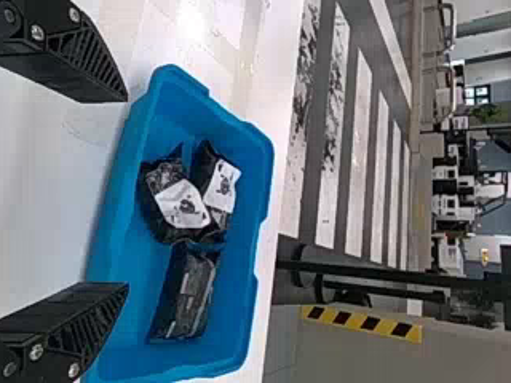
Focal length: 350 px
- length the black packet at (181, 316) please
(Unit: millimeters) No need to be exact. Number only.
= 117
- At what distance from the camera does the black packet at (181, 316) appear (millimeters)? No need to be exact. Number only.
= 421
